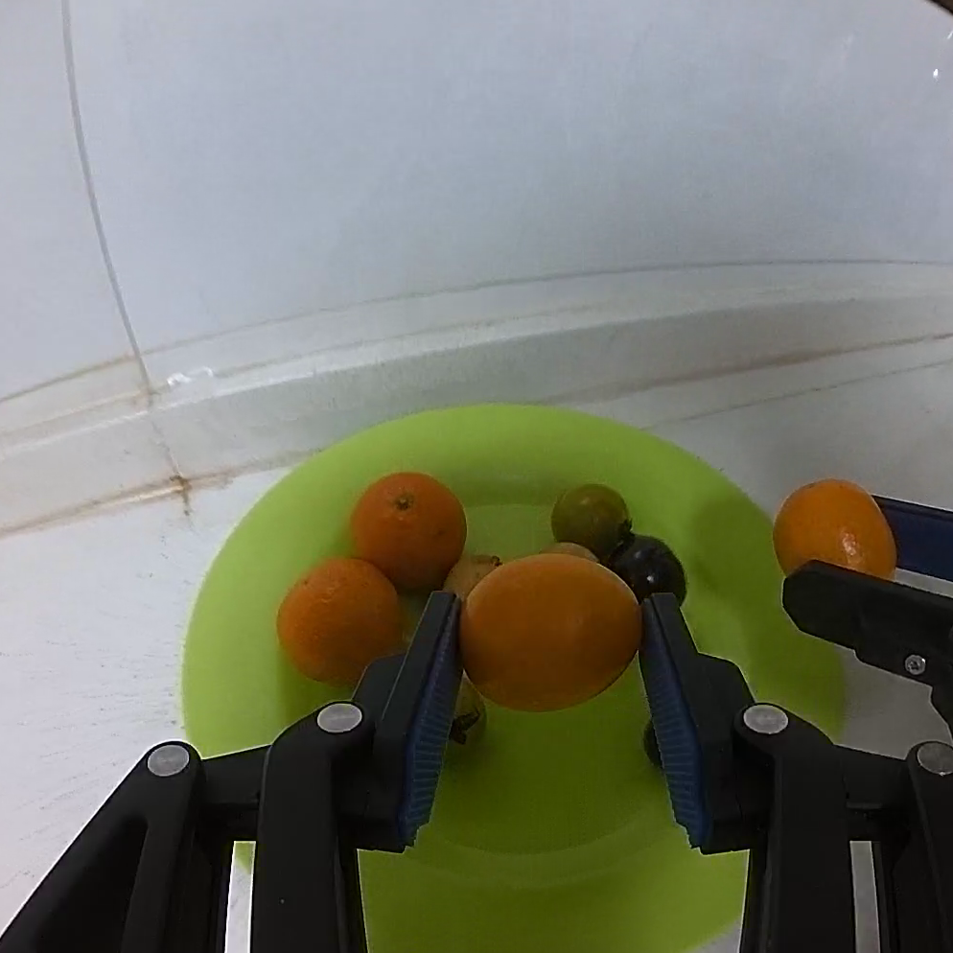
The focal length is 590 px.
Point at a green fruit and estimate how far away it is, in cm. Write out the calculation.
Pixel: (587, 516)
Edge pixels: (556, 503), (629, 533)
Size in pixels = sqrt((629 - 556)^2 + (533 - 503)^2) = 79 px
Physical size ≈ 2.8 cm
Distance from the camera = focal length * physical size / size in pixels = 590 * 2.8 / 79 = 20.9 cm
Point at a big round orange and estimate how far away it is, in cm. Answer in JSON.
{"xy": [549, 628], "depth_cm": 10.1}
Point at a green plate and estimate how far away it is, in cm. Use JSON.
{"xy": [549, 874], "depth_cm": 13.5}
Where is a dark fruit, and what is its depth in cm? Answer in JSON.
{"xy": [645, 563], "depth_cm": 19.1}
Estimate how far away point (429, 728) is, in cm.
8.1
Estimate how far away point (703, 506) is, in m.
0.227
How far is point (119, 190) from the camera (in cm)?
15.0
